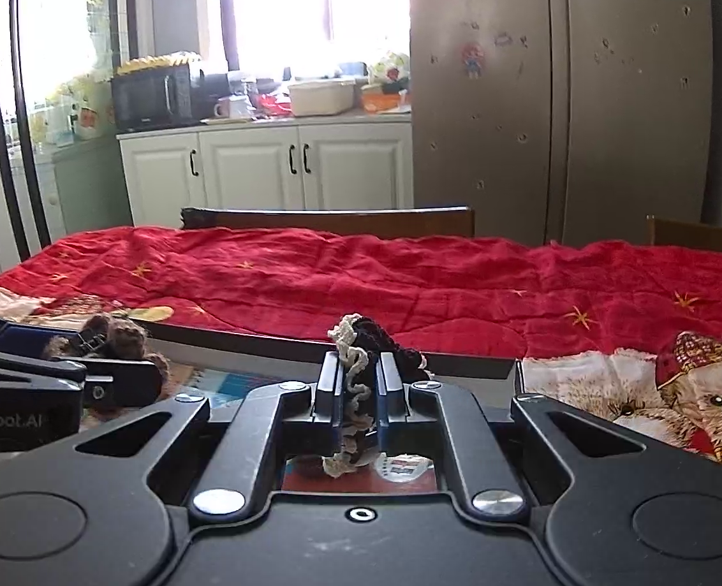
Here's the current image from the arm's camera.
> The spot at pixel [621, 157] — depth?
roughly 116.8 centimetres
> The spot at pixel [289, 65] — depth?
roughly 204.3 centimetres
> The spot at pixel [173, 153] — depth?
roughly 187.3 centimetres
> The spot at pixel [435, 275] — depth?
roughly 47.7 centimetres
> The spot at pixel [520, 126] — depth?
roughly 120.8 centimetres
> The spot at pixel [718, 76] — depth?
roughly 102.7 centimetres
